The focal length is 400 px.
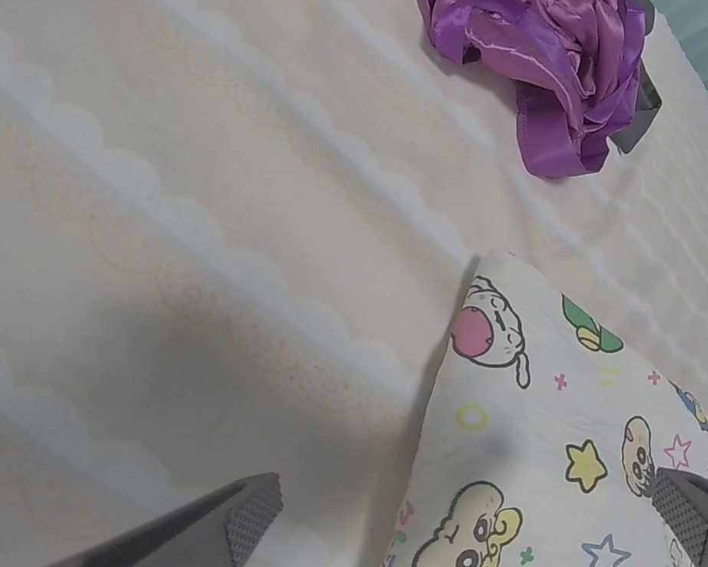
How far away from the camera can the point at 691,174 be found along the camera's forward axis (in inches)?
17.75

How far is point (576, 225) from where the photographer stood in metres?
0.252

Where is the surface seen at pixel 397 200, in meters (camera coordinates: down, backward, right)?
(-0.039, -0.186, 0.019)

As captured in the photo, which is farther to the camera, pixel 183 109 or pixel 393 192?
pixel 393 192

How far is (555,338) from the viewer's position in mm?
162

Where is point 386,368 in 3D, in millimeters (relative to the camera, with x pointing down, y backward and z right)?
(35, -162, 12)

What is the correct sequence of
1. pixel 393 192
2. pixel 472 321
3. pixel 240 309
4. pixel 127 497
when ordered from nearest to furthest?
1. pixel 127 497
2. pixel 240 309
3. pixel 472 321
4. pixel 393 192

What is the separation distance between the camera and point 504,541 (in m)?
0.119

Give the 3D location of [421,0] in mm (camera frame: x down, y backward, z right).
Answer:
(-190, -232, 35)

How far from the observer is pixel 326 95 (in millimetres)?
183

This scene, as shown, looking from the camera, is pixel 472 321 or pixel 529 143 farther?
pixel 529 143

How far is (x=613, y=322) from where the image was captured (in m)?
0.244

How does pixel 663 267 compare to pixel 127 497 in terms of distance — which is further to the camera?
pixel 663 267

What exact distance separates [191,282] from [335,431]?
73mm

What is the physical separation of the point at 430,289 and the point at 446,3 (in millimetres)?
179

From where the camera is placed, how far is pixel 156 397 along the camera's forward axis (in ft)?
0.405

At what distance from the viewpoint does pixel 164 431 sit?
0.122m

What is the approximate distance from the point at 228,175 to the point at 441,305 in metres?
0.107

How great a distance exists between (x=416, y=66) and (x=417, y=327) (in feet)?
0.503

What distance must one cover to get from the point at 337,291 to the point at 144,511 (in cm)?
10.2

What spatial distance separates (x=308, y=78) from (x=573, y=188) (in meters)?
0.203

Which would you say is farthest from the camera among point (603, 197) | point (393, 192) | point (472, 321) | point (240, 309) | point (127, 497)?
point (603, 197)

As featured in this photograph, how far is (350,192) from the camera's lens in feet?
0.575
